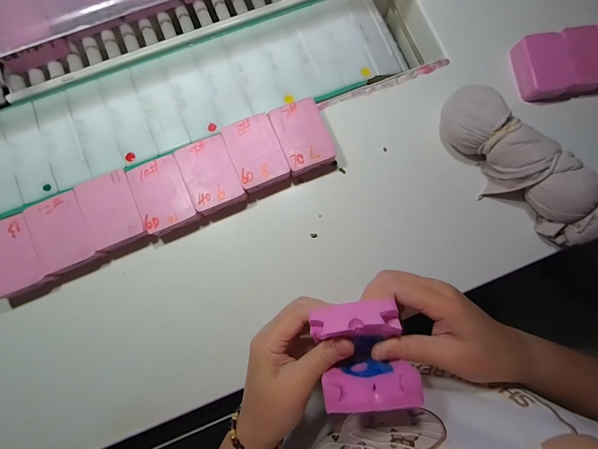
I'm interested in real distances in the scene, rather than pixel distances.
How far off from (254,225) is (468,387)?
25.2 cm

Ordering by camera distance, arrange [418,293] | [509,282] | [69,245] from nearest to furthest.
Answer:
[418,293], [69,245], [509,282]

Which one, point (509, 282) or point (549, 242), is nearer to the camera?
point (549, 242)

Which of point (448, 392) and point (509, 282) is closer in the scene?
point (448, 392)

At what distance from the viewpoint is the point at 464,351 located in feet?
0.737

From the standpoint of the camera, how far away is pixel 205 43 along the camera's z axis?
1.167ft

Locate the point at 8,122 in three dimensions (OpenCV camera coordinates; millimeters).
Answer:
(-325, -114, 335)

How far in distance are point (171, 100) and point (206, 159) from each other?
91 mm

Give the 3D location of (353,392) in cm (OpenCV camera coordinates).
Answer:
(3.9, 11.9, 21.2)

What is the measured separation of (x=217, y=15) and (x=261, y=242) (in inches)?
11.36

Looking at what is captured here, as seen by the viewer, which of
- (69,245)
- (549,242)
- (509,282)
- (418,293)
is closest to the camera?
(418,293)

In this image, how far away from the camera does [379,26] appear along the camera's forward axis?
1.208 feet

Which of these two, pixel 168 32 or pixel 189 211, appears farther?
pixel 168 32

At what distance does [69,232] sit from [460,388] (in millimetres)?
394

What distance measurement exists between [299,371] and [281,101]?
282 millimetres

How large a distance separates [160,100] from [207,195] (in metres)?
0.132

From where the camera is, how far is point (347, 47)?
0.353 m

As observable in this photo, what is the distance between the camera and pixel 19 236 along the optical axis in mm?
300

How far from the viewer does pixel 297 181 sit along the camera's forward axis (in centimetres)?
33.9

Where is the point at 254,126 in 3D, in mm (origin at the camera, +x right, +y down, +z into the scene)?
(-48, -105, 321)

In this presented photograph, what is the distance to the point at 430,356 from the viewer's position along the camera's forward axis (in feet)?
0.756

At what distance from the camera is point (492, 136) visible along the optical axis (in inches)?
12.01

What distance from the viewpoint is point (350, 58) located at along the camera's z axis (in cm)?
35.2
